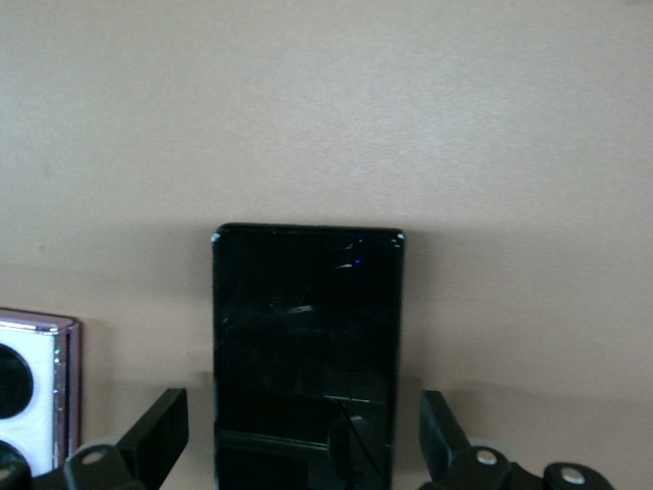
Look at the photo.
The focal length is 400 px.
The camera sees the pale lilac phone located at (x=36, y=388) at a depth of 154 mm.
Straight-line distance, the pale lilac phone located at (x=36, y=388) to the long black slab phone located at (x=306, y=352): 108 mm.
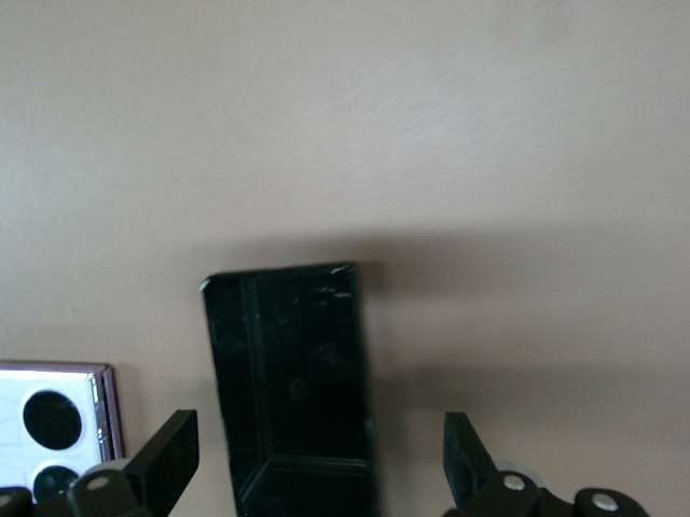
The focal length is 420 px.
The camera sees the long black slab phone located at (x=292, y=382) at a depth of 184 mm.
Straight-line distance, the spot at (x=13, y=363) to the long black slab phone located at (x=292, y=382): 159 mm.
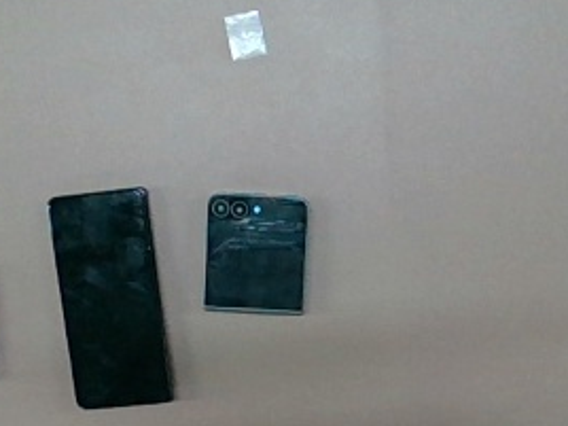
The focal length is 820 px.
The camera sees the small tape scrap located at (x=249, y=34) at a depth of 585 mm.
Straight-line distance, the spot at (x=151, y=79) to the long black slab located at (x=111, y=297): 157 mm.
